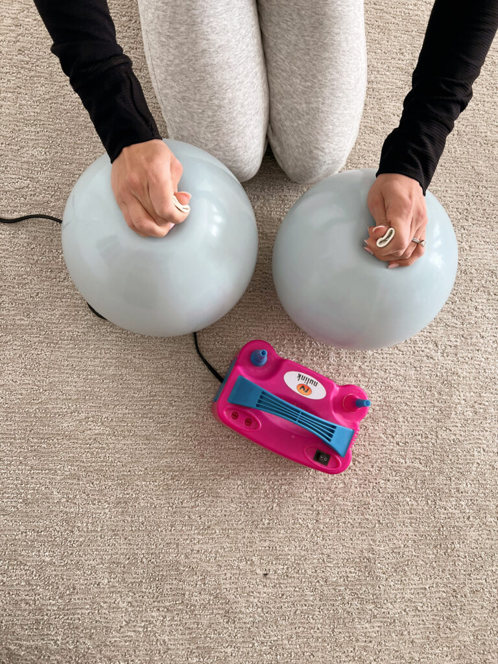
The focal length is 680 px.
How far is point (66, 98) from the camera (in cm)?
114.2
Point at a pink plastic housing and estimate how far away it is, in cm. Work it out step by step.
Pixel: (296, 395)
Edges: (225, 376), (354, 439)
Size in pixels = sqrt((354 - 225)**2 + (439 - 376)**2) = 144 px
Actual size ~ 20.8 cm
Distance = focal length * actual size / size in pixels = 680 * 20.8 / 144 = 98.2 cm
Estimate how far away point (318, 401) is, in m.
0.979
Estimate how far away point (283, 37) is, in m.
0.929
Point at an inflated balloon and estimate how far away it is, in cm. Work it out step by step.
Pixel: (168, 260)
Edges: (65, 260), (257, 238)
Size in pixels = sqrt((257 - 65)**2 + (260 - 238)**2) = 193 px
Actual size ~ 24.1 cm
Distance = focal length * actual size / size in pixels = 680 * 24.1 / 193 = 84.9 cm
